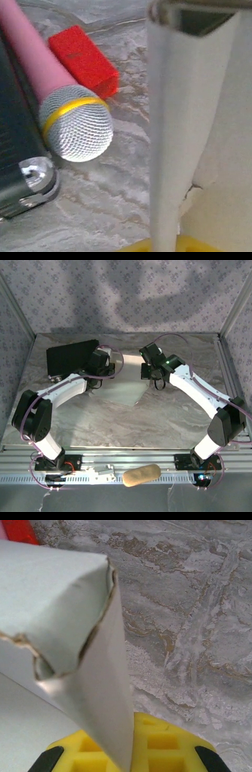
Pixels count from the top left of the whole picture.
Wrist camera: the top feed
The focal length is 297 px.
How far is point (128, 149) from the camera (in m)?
0.248
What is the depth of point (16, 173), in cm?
16.4
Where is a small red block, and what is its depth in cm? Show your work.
Pixel: (84, 61)
Edge pixels: (60, 32), (113, 94)
Size in the image = sqrt((113 - 60)**2 + (94 - 32)**2) = 82 px
True size ~ 6.7 cm
Depth = focal length * true size / size in the image = 297 * 6.7 / 82 = 24.3 cm
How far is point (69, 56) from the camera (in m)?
0.238
